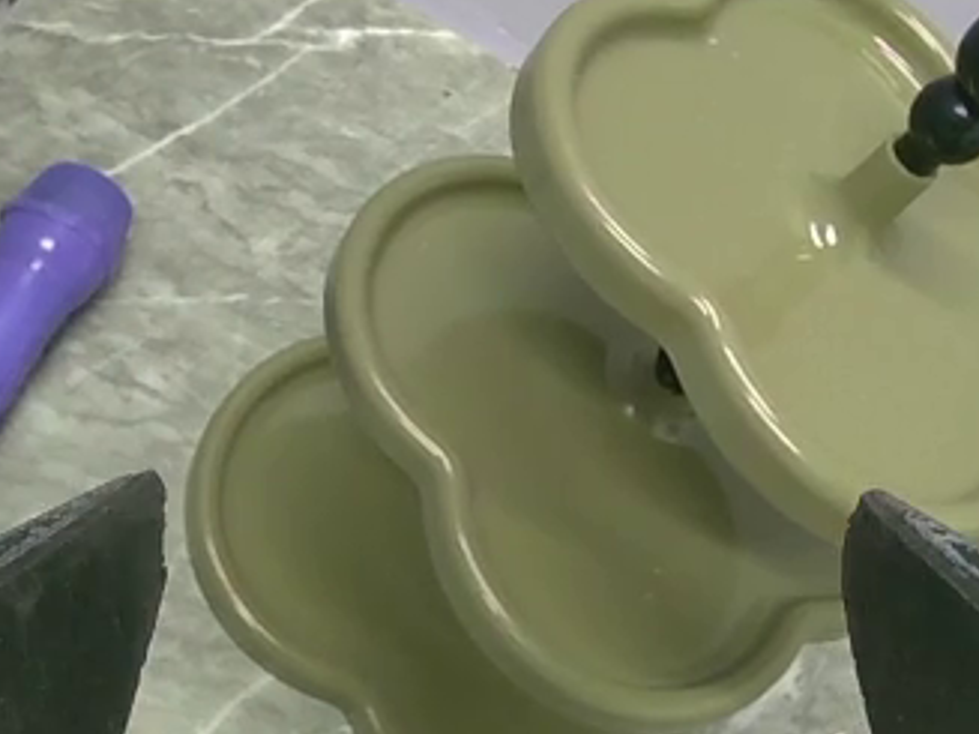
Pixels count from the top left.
For a robot that picked up the olive-green three-tier stand @ (x=773, y=280), which way would it carry it to reach the purple handle, left or right in the frame?
A. right
B. left
B
Against the purple handle as a reference, what is the depth of the olive-green three-tier stand @ (x=773, y=280) relative to the camera? Select farther or closer.
A. farther
B. closer
B
